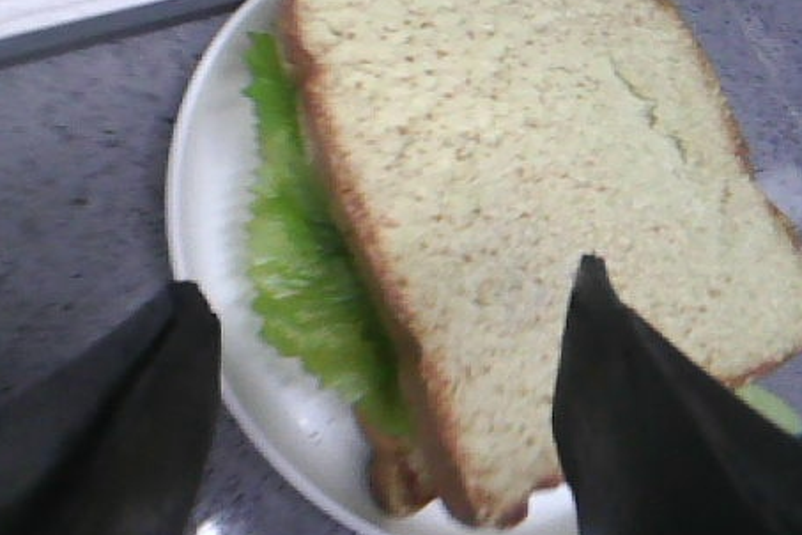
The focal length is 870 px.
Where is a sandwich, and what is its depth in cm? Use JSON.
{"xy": [508, 112], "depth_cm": 20.7}
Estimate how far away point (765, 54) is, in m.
0.356
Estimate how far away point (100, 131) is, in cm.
23.0
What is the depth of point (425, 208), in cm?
19.6
